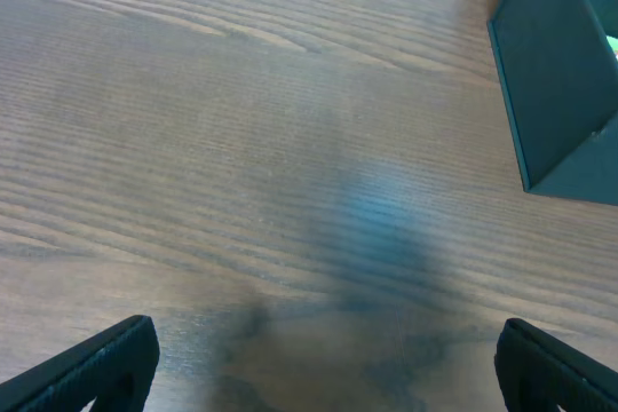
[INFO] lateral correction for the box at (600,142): right
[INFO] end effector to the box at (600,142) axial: 121 mm
